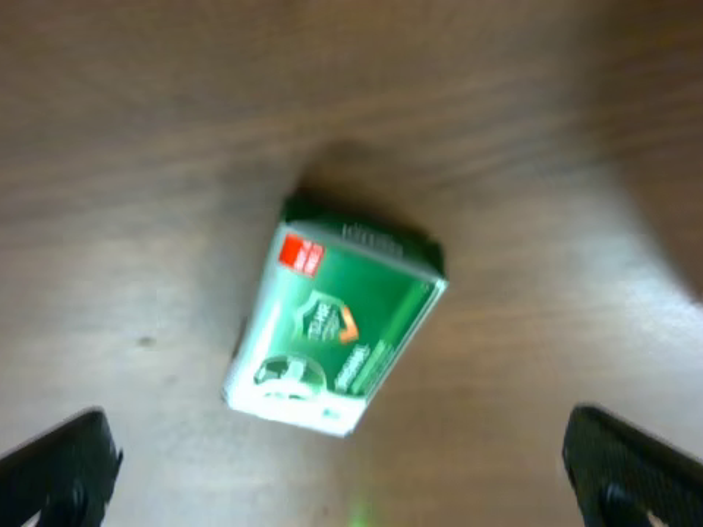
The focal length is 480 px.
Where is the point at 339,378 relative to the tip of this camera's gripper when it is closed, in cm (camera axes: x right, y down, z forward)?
(-0.3, 1.1, 9.0)

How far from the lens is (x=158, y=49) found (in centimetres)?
14.7

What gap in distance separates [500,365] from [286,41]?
0.163m

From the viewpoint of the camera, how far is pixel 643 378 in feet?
0.722

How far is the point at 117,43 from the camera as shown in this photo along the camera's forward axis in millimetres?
147

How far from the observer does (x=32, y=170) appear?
17.3 centimetres

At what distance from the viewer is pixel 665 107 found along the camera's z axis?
0.150m

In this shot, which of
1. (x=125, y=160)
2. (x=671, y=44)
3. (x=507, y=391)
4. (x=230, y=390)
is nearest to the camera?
(x=671, y=44)

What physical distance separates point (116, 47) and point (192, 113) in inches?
1.15

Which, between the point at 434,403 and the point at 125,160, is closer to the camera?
the point at 125,160

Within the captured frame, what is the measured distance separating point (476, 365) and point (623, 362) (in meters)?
0.066

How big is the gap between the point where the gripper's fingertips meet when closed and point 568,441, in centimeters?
4.6

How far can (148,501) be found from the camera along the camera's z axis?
30.5cm

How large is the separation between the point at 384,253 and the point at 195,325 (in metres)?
0.103

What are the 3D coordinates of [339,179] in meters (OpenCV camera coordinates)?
(-0.004, -0.030, 0.170)

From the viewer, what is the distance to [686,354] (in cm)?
21.1

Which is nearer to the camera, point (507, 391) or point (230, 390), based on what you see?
point (230, 390)

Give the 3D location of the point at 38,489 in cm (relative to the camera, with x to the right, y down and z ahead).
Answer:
(-4.8, 3.5, 7.2)

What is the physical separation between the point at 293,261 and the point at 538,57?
9.9 cm

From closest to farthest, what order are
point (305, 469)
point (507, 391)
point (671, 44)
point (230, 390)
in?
point (671, 44)
point (230, 390)
point (507, 391)
point (305, 469)

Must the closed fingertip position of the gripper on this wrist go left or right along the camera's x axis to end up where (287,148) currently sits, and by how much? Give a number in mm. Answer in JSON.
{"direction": "left", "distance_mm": 20}

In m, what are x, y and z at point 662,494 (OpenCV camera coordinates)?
(0.045, 0.033, 0.068)

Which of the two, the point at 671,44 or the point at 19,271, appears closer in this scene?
the point at 671,44

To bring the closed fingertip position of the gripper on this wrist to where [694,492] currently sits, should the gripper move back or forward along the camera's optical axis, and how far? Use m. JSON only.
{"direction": "back", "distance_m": 0.033}

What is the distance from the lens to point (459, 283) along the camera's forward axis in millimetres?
194

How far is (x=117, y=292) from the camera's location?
204 mm

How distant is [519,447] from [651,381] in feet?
0.242
